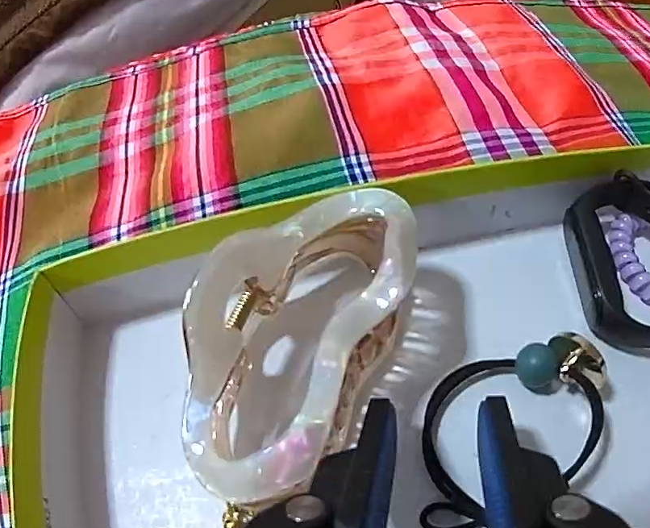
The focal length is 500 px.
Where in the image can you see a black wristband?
(643, 264)

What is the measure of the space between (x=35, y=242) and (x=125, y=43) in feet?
0.904

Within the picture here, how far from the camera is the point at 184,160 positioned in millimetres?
202

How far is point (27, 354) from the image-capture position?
5.10 inches

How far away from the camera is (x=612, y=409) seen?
130 millimetres

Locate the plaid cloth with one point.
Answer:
(361, 102)

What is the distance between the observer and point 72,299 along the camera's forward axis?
154 mm

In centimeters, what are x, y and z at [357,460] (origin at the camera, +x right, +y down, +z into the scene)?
(0.5, 3.9, 9.4)

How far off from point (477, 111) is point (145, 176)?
149 millimetres

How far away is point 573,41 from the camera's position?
9.70 inches

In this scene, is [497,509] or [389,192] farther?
[389,192]

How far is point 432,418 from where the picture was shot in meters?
0.135

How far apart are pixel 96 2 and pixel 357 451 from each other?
1.462 feet

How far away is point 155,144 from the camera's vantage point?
216mm

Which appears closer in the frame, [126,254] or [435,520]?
[435,520]

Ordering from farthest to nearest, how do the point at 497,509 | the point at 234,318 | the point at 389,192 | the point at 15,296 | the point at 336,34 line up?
the point at 336,34 → the point at 15,296 → the point at 389,192 → the point at 234,318 → the point at 497,509

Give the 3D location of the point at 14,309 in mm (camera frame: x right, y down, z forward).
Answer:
(-129, 16, 174)

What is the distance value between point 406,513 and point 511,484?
0.165 feet

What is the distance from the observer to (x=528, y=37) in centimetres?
24.4
